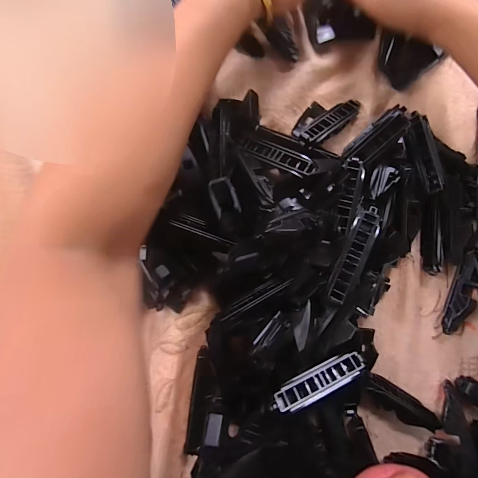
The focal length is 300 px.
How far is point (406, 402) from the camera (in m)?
0.254
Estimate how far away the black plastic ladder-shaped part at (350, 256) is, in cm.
23.6
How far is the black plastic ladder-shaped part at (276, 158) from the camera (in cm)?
25.8
